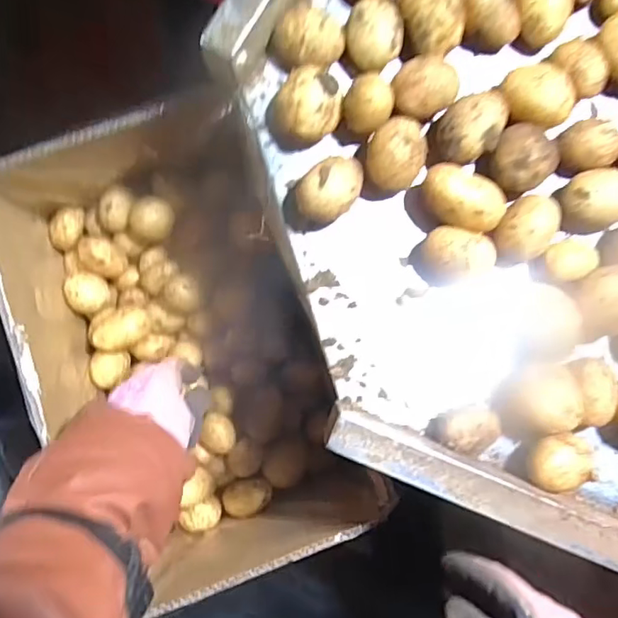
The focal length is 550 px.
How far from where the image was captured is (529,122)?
0.393 metres

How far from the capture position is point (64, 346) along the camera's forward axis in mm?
535

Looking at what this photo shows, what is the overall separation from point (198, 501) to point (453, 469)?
12.81 inches

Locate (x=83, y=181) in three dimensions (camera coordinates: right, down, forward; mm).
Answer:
(-220, -124, 536)

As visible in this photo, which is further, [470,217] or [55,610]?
[470,217]

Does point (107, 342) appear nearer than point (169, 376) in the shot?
No

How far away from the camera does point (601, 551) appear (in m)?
0.353

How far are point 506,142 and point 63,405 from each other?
438mm

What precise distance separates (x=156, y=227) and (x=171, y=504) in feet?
1.003

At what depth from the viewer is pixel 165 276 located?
2.026 feet

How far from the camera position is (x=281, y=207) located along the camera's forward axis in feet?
1.338

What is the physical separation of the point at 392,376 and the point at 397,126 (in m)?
0.179

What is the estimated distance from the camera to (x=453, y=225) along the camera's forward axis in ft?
1.264

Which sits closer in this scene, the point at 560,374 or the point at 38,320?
the point at 560,374

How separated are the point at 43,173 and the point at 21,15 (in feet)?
2.560

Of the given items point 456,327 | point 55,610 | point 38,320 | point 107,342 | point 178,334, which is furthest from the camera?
point 178,334

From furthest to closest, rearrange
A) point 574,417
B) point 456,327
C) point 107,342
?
1. point 107,342
2. point 456,327
3. point 574,417

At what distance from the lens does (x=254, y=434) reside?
58.4cm

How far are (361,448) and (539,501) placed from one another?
0.120 meters

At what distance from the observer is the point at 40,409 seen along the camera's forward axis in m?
0.464

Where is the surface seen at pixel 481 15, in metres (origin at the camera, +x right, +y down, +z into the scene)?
(0.125, -0.212, 0.397)

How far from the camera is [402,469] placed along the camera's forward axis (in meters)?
0.351

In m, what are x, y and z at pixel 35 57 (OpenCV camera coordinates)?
(-0.551, -0.506, 1.104)
